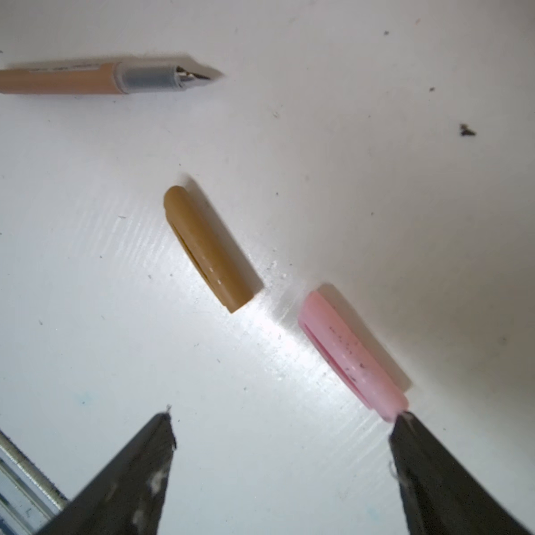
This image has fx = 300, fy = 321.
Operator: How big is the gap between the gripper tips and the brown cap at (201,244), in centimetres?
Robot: around 7.7 centimetres
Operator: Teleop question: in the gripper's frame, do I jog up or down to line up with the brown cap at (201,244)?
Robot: up
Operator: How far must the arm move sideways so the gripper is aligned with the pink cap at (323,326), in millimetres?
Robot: right: 19 millimetres
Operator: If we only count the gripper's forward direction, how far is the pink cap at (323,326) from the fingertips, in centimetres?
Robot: around 4.4 centimetres
